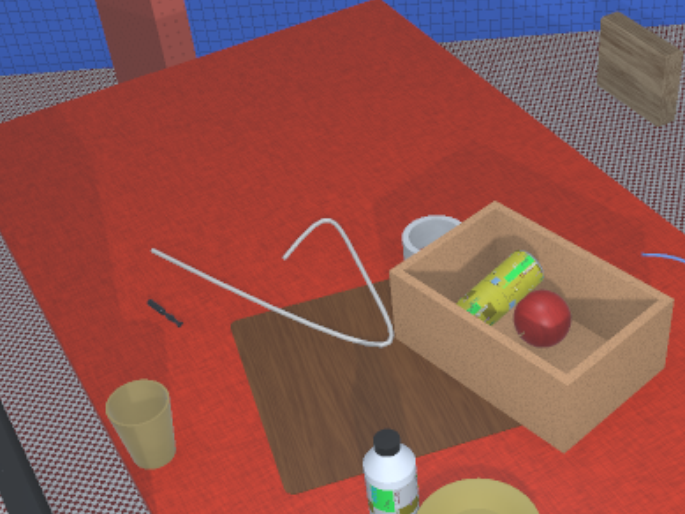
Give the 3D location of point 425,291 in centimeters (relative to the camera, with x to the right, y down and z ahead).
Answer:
(10.4, 4.3, 140.2)

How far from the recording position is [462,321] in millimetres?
1361

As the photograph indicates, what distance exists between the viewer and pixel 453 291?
1537 mm

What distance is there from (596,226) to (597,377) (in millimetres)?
416

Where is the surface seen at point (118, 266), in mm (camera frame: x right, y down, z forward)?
(-333, 15, 1697)

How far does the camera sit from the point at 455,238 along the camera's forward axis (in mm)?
1484

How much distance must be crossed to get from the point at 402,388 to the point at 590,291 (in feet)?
0.91

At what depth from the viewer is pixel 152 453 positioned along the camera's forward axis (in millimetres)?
1358

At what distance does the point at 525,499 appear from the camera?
1.26 metres

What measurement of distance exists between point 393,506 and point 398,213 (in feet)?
1.97

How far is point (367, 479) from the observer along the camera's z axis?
123.2cm

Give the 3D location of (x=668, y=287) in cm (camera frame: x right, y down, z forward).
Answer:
(45.6, 4.2, 154.0)

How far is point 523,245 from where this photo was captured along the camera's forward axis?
150.8 cm

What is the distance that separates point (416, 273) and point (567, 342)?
0.22 m

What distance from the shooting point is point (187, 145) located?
193.2cm

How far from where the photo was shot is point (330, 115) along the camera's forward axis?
1962 millimetres
